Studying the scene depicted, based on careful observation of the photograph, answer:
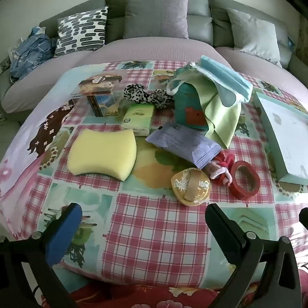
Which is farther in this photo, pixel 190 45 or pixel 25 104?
pixel 25 104

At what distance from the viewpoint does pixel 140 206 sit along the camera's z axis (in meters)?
0.174

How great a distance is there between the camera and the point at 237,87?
5.91 inches

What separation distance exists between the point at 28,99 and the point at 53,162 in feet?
2.650

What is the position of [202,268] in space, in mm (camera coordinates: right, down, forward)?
(59, 129, 123)

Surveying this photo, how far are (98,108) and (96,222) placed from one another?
0.204 meters

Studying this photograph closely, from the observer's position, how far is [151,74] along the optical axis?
1.201ft

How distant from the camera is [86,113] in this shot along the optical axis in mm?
286

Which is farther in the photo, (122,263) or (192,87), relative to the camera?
(192,87)

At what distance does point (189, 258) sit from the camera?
0.132 m

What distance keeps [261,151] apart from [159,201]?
20.7 centimetres

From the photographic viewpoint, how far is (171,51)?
50.8 cm

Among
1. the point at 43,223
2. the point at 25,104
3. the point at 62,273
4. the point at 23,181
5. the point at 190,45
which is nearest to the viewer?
the point at 62,273

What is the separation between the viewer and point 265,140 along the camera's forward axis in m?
0.232

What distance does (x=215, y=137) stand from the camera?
219 mm

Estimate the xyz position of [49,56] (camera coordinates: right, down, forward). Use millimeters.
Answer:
(-815, -823, 754)

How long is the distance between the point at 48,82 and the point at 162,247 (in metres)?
0.844

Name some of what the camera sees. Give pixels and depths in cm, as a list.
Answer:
- checked tablecloth (155, 225): 15.9 cm
- teal bag (187, 107): 20.5 cm
